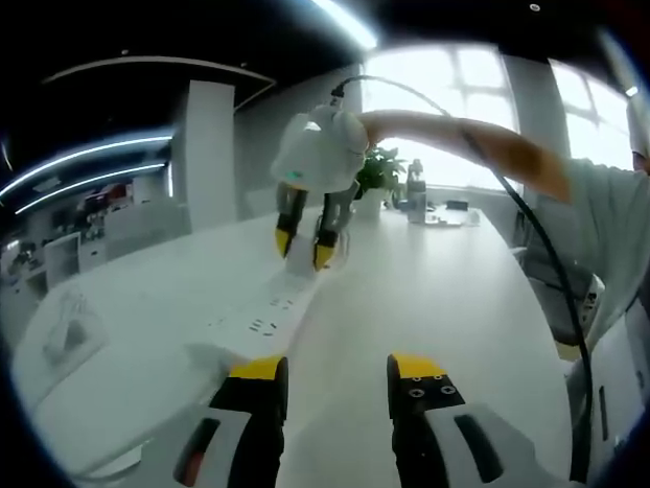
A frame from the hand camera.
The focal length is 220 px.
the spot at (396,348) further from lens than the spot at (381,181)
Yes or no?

No

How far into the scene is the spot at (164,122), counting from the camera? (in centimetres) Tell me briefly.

Estimated at 227 cm.

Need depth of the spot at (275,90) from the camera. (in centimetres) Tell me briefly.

Looks like 262 cm.

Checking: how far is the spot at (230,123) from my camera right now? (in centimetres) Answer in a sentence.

The depth is 241 cm.

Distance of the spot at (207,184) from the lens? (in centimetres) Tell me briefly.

Roughly 239 cm.

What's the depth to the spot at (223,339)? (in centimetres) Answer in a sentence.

I'd estimate 17 cm.

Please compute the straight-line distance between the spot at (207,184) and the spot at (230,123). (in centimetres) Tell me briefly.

About 86 cm, straight-line.

